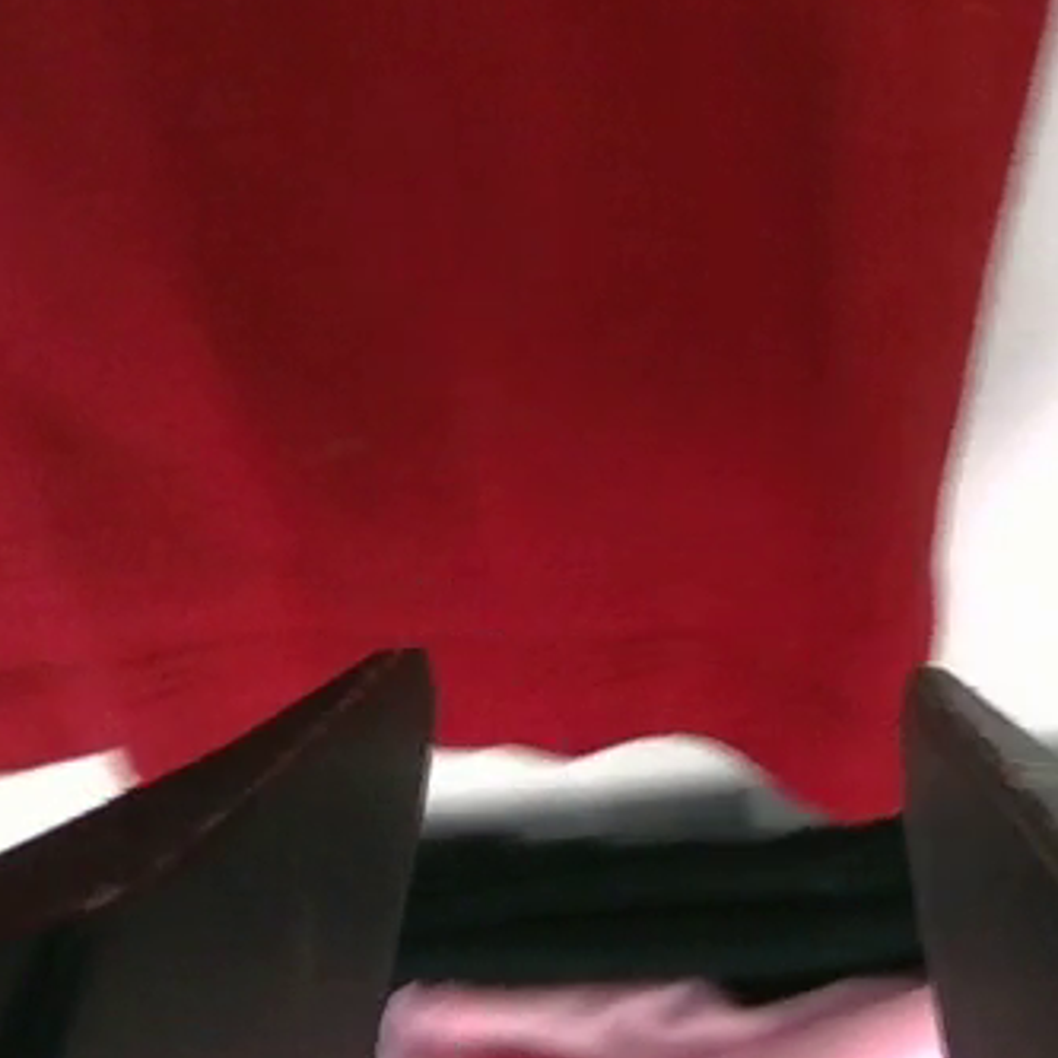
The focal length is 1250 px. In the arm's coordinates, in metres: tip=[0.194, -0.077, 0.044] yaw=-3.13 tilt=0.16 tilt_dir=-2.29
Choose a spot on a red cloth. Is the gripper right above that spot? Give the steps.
Red cloth: pixel (297, 223)
Spot straight below the gripper: (643, 498)
Error right in the picture ≈ -0.037 m
Error up in the picture ≈ 0.044 m
Picture right, in the arm's axes = (cos(yaw), sin(yaw)) = (cos(-3.13), sin(-3.13)) = (-1.000, -0.012)
Picture up, in the arm's axes = (-sin(yaw), cos(yaw)) = (0.012, -1.000)
Move = error right × picture right + error up × picture up = -0.037 × (-1.000, -0.012) + 0.044 × (0.012, -1.000) = (0.038, -0.044) m
New position = tip + move = (0.194, -0.077) + (0.038, -0.044) = (0.232, -0.121) m
Distance to move = √(0.038² + (-0.044)²) = 0.058 m
Lined up (within 0.02 m)? 0.058 ≥ 0.02, so no
